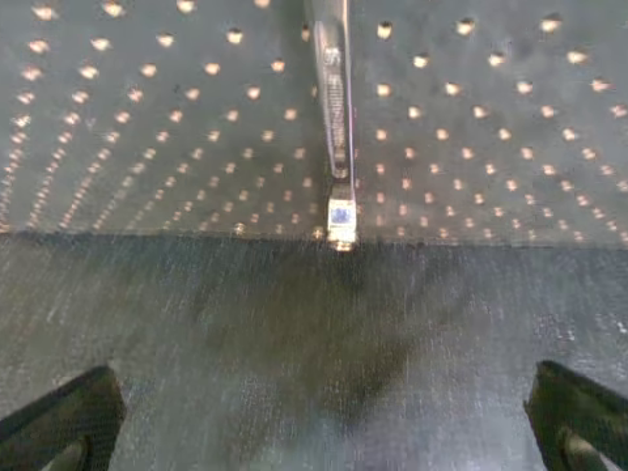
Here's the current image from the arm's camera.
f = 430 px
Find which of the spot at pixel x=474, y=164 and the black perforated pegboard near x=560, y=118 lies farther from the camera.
The spot at pixel x=474, y=164 is further away.
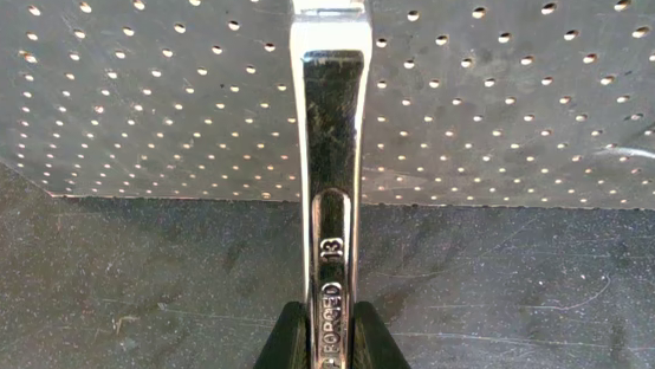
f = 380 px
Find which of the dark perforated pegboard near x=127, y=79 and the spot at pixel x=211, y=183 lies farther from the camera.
The spot at pixel x=211, y=183 is further away.
